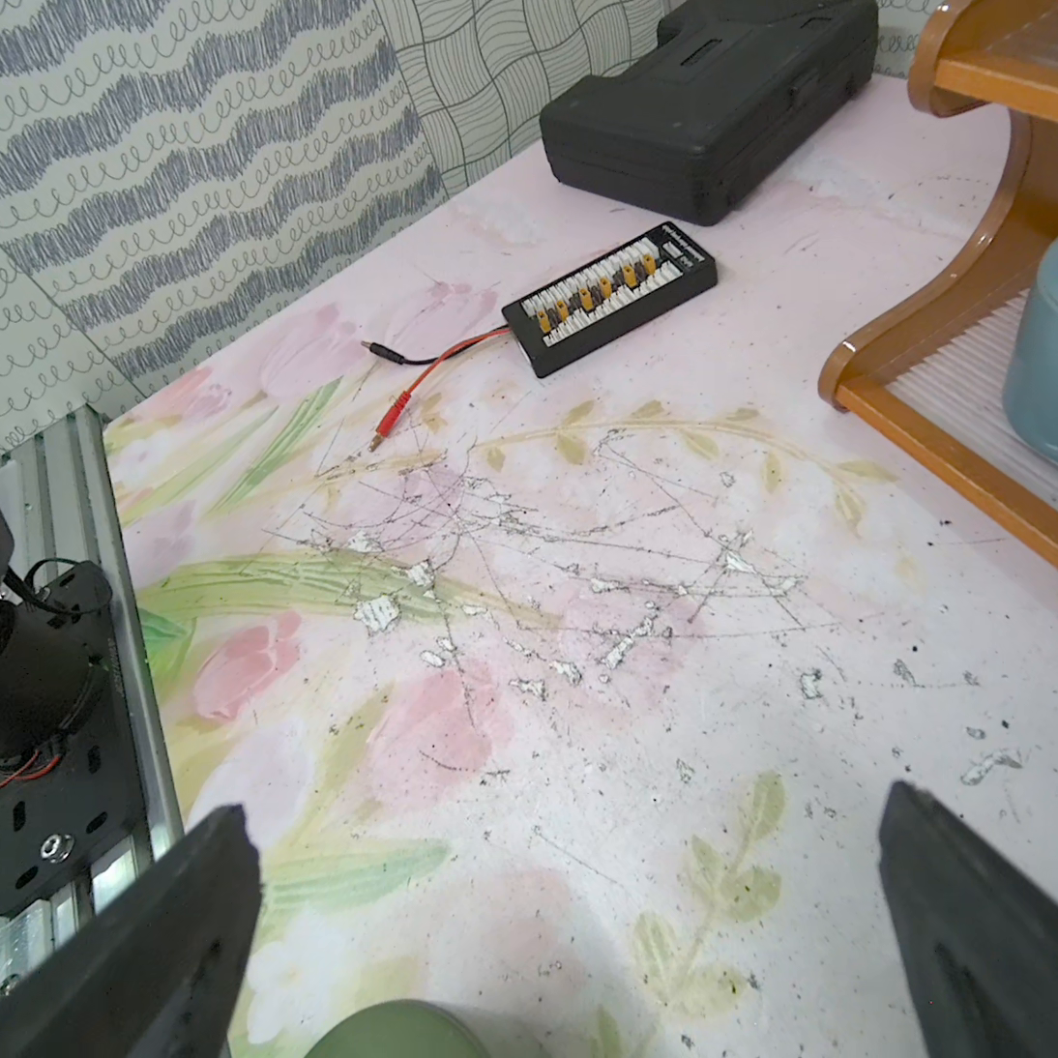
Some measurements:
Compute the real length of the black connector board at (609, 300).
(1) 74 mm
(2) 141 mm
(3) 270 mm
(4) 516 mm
(2) 141 mm
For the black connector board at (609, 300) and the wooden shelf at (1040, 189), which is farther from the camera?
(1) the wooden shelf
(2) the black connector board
(2) the black connector board
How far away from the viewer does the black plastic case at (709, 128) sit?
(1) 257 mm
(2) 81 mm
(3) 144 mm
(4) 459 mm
(4) 459 mm
